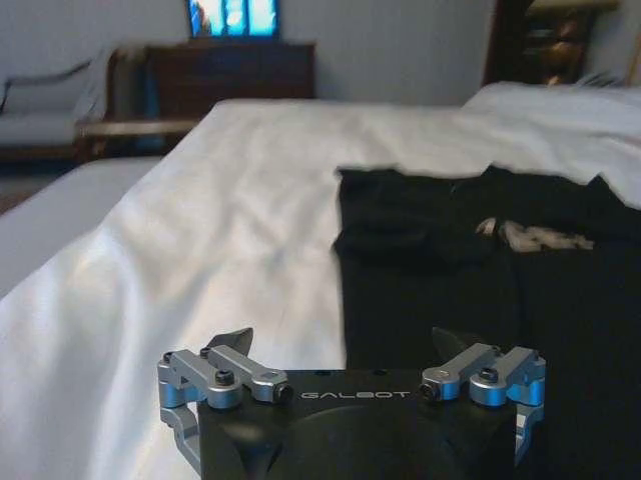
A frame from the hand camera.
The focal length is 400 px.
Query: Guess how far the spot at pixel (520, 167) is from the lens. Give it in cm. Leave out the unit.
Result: 70.1
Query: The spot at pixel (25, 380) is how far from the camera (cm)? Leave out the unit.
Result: 23.7
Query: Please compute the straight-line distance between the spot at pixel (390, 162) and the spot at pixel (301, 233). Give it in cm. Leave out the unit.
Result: 33.4
